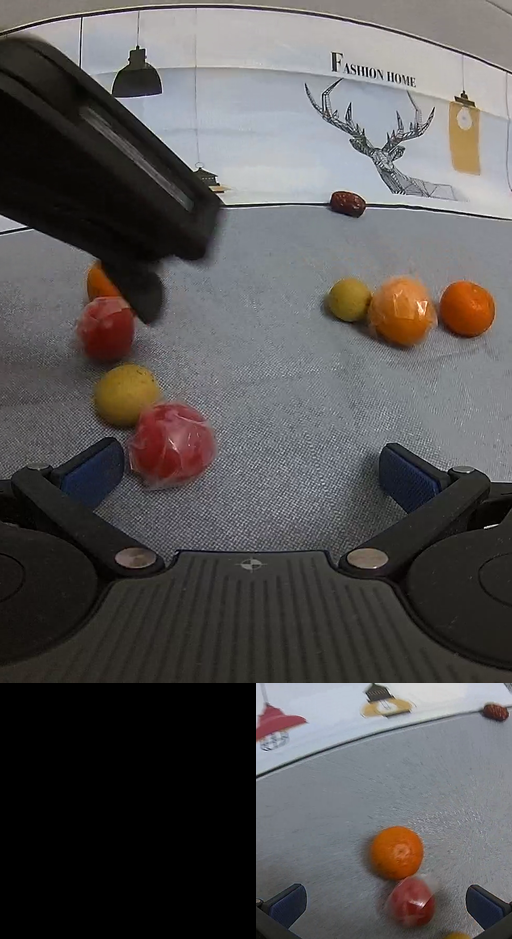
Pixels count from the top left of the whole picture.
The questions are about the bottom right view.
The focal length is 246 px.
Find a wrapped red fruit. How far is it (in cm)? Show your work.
Position in the image: (412, 905)
Edges: (395, 919), (430, 887)
Apparent size = √((430 − 395)² + (919 − 887)²) = 47 px
Real size ≈ 3.1 cm
Distance from the camera = focal length × real size / apparent size = 246 × 3.1 / 47 = 16.2 cm
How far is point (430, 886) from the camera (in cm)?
17.4
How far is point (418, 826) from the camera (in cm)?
19.6
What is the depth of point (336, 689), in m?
0.269
